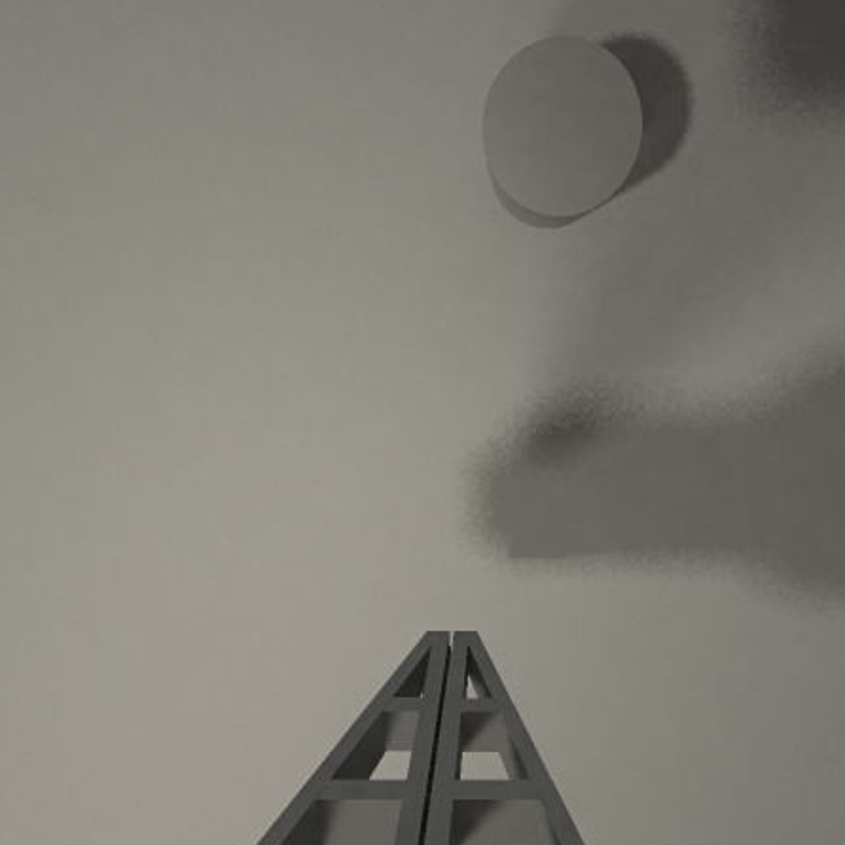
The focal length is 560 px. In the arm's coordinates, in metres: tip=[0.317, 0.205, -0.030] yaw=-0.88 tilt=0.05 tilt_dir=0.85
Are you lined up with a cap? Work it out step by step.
Cap: pixel (559, 129)
Spot straight below the gripper: (464, 565)
Gap right in the image ≈ 0.019 m
Gap up in the image ≈ 0.092 m
Image right, in the arm's axes = (cos(yaw), sin(yaw)) = (cos(-0.88), sin(-0.88)) = (0.637, -0.771)
Image up, in the arm's axes = (-sin(yaw), cos(yaw)) = (0.771, 0.637)
Move = gap right · image right + gap up · image up = 0.019 · (0.637, -0.771) + 0.092 · (0.771, 0.637) = (0.083, 0.044) m
New position = tip + move = (0.317, 0.205) + (0.083, 0.044) = (0.400, 0.249) m
Distance to move = √(0.083² + 0.044²) = 0.094 m
Lined up (within 0.02 m)? 0.094 ≥ 0.02, so no
